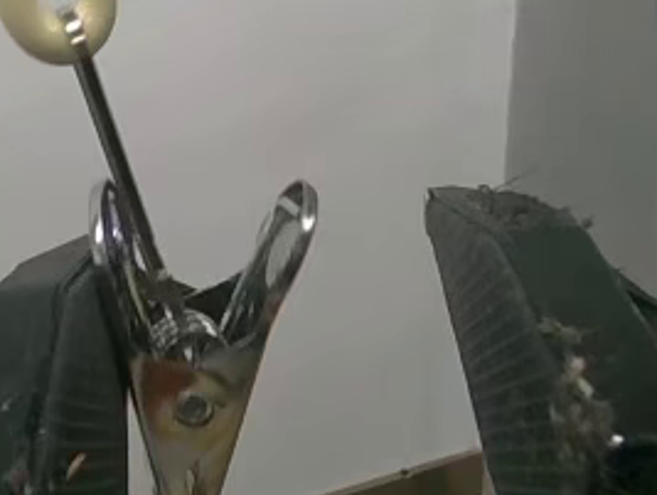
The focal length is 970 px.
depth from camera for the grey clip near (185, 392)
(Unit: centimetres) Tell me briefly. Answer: Somewhere near 10.1 centimetres.
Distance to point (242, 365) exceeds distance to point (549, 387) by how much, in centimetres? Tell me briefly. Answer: Estimated 3.0 centimetres.
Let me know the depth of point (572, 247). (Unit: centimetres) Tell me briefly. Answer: 8.6 centimetres.
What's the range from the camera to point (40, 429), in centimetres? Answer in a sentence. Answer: It's about 7.0 centimetres away.
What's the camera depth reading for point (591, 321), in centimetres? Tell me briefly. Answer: About 7.7 centimetres.
